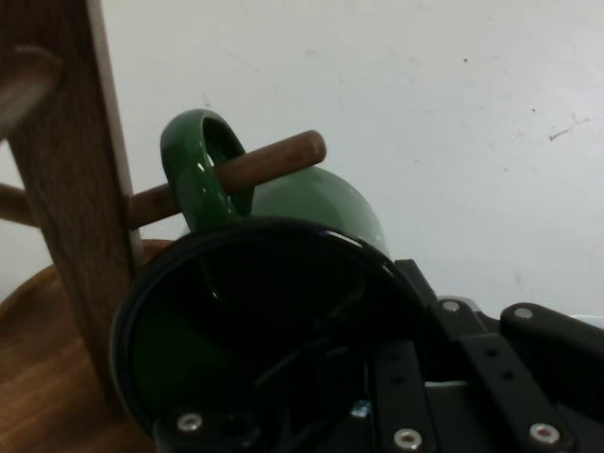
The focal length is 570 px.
Estimate the distance from the camera to pixel (214, 205).
Options: 7.2 cm | 14.9 cm | 3.5 cm
14.9 cm
What's nearer the camera in this picture, the lowest peg at (269, 162) or pixel (493, 217)?
Options: pixel (493, 217) | the lowest peg at (269, 162)
the lowest peg at (269, 162)
What's the camera's distance to pixel (531, 71)?
Options: 49.8 cm | 23.1 cm
49.8 cm
Q: distance between pixel (493, 217) and the lowest peg at (269, 162)?
Options: 54.1 cm | 13.1 cm | 6.5 cm | 26.6 cm
26.6 cm
Estimate the distance from the camera to pixel (356, 152).
Options: 75.2 cm | 40.3 cm
40.3 cm
how far away is pixel (307, 119) from the camera in this shot
Options: 68.6 cm | 25.1 cm | 41.5 cm | 113.4 cm
41.5 cm
Compute the depth of pixel (282, 120) in camera coordinates.
Options: 142.5 cm | 94.0 cm | 41.0 cm | 62.1 cm
41.0 cm
What is the distance between the camera and pixel (392, 197)?
Options: 25.4 cm | 16.7 cm | 38.4 cm
38.4 cm
